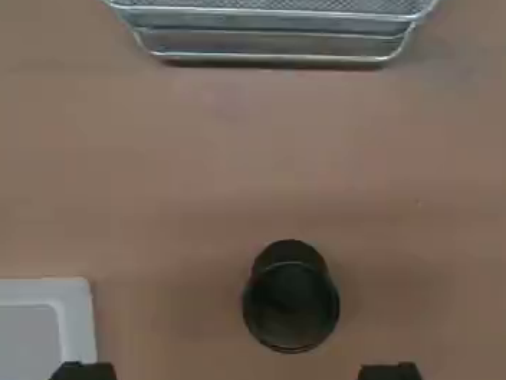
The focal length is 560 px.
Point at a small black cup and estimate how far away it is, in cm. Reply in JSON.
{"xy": [292, 298], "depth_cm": 50.2}
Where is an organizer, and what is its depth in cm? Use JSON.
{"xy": [272, 7], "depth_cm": 40.5}
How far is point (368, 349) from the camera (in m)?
0.613
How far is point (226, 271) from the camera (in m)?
0.600
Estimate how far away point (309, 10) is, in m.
0.405
